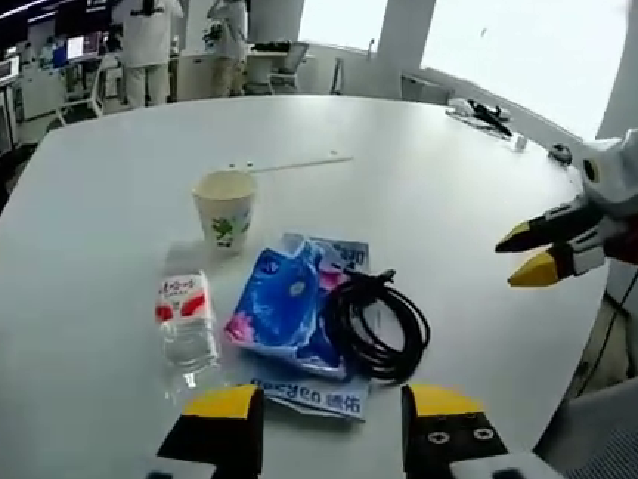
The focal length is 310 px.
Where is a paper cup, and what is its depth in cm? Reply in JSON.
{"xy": [225, 207], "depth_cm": 30.4}
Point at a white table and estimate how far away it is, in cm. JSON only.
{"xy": [470, 195], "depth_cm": 61.4}
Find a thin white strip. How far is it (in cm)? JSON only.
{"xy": [288, 166], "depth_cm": 56.2}
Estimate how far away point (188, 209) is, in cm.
40.7
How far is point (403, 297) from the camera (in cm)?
32.3
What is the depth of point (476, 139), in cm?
107.8
